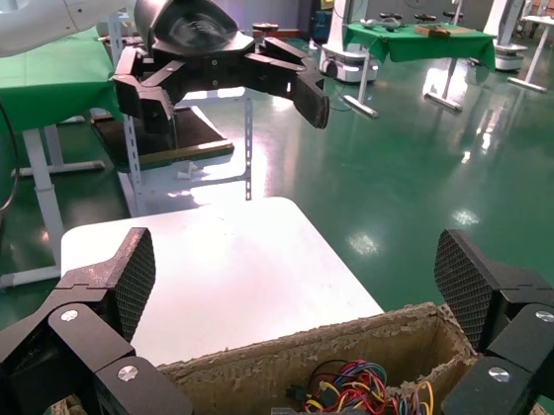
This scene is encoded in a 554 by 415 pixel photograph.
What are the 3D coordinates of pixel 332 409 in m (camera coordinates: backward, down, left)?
(-0.372, 0.176, -0.048)

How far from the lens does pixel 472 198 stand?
2.26 m

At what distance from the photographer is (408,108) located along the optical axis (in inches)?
131.24

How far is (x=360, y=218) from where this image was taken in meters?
2.08

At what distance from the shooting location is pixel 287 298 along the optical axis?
792 mm

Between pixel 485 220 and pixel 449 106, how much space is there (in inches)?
61.34

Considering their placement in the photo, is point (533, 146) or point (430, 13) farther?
point (430, 13)

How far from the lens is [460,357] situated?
16.41 inches

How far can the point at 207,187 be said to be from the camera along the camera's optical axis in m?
1.76

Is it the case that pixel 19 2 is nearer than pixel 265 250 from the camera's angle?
Yes

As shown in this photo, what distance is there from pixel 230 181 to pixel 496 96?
290.6 cm

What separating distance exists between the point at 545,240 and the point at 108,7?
209.3 cm

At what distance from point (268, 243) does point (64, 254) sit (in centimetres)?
41.4

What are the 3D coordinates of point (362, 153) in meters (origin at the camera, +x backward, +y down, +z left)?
(-2.670, -0.330, -0.524)

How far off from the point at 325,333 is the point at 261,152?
2284 mm

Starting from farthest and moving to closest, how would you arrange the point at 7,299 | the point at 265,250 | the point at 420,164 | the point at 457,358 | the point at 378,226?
the point at 420,164
the point at 378,226
the point at 7,299
the point at 265,250
the point at 457,358

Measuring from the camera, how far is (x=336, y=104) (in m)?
3.36

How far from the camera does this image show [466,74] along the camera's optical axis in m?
4.12

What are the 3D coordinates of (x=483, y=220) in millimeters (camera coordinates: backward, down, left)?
(-2094, 65, -992)

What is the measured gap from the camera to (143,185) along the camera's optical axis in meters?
1.58

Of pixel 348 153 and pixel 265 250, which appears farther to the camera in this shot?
pixel 348 153

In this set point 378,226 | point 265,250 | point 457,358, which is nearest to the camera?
point 457,358

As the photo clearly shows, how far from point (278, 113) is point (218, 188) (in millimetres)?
1544
